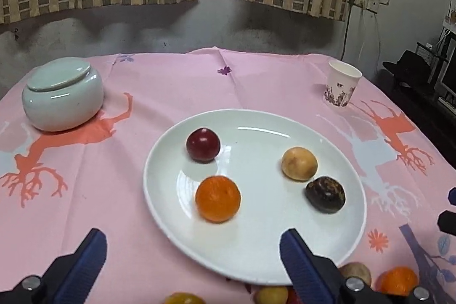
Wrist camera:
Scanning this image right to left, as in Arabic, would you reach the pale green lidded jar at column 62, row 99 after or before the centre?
after

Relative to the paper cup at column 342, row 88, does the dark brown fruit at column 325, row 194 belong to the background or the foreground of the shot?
the foreground

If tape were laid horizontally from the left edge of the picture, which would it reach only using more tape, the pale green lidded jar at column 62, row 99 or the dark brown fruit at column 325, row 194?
the dark brown fruit

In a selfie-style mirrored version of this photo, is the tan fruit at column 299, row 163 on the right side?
no

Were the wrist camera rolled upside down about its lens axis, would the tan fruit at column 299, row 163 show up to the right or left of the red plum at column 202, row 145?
left

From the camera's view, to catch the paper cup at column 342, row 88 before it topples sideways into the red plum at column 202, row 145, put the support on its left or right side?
left

